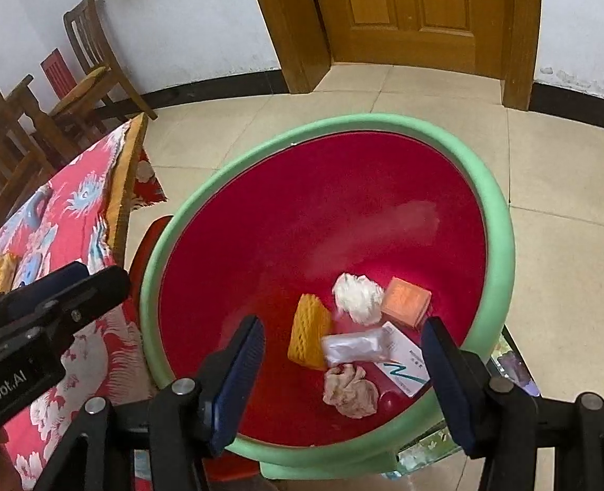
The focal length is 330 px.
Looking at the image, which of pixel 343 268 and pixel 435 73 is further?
pixel 435 73

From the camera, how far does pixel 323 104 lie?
1.20 metres

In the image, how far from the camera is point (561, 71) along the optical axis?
2.277 feet

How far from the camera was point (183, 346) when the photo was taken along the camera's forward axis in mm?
226

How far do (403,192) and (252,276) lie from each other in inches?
6.75

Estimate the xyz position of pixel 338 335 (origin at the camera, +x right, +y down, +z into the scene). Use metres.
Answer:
(0.041, 0.106, 0.369)

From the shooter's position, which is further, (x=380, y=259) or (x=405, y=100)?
(x=405, y=100)

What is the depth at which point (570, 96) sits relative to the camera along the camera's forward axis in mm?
736

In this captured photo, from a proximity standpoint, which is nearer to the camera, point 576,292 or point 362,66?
point 576,292

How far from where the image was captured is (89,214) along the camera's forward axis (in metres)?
0.26

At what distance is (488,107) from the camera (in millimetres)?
943

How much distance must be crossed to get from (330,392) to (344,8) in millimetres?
1402

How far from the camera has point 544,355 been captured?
0.52m

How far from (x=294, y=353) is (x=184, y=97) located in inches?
67.52

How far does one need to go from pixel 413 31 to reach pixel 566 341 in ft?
4.03

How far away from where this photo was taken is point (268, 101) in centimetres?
134.9

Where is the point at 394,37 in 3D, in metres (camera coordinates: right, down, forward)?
(0.361, -0.875, 1.117)

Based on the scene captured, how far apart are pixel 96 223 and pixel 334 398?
0.30 meters

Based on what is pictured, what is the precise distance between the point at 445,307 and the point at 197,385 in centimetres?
32.1

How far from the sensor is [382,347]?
0.34 m

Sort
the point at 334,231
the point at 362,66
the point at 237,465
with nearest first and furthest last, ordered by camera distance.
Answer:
the point at 237,465 → the point at 334,231 → the point at 362,66

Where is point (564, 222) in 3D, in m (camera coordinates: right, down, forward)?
(0.682, -0.059, 0.644)

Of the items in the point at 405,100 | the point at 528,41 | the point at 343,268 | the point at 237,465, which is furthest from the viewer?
the point at 405,100
